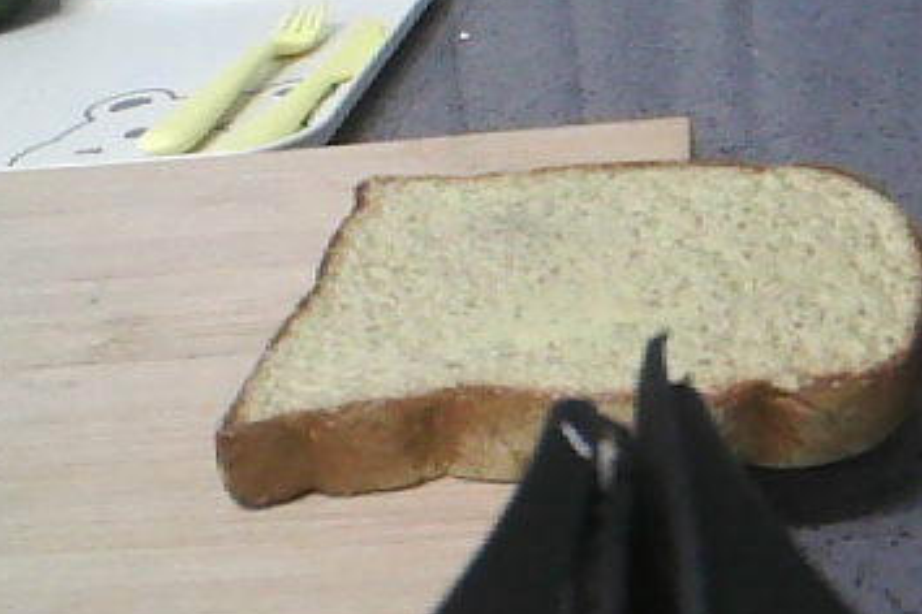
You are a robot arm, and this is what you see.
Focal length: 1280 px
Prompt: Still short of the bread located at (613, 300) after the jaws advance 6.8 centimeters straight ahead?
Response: yes

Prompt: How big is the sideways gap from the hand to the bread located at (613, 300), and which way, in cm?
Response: The sideways correction needed to align the end effector with the bread located at (613, 300) is 0.2 centimeters left.

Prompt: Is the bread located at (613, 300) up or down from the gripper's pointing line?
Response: In the gripper frame, pointing straight at the bread located at (613, 300) requires the gripper to move down.

